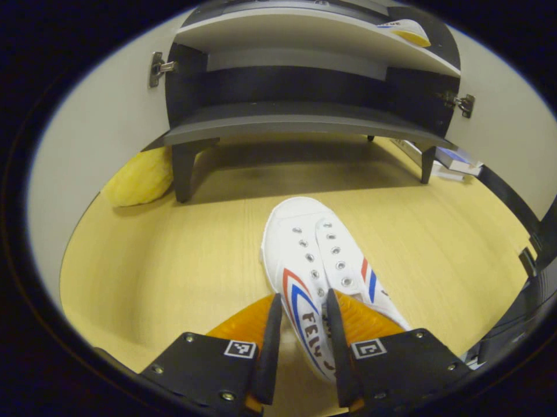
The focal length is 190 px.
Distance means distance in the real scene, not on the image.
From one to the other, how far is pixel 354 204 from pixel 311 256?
0.14 m

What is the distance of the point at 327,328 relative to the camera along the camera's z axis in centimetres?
11.2

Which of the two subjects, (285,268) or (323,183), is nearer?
(285,268)

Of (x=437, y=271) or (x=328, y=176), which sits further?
(x=328, y=176)

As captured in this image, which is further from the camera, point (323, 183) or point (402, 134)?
point (323, 183)

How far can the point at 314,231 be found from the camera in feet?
0.62

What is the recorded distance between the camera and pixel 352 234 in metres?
0.23

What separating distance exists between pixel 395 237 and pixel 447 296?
128 mm

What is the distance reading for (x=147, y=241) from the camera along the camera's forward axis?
0.22m

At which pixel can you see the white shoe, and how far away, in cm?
(318, 273), 15.5 cm

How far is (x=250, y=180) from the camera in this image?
1.037 ft

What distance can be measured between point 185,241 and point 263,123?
19.2 centimetres

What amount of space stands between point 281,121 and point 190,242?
0.662 feet

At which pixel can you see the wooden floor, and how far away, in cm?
(175,273), 18.6 cm

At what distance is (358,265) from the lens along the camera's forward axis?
0.15 m

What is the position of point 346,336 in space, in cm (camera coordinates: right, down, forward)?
(3.4, 8.1, 7.4)

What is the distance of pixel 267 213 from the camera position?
0.26m

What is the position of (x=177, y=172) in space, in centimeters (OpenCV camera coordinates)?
(-15.3, -6.1, 24.4)

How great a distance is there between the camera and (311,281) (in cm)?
14.6
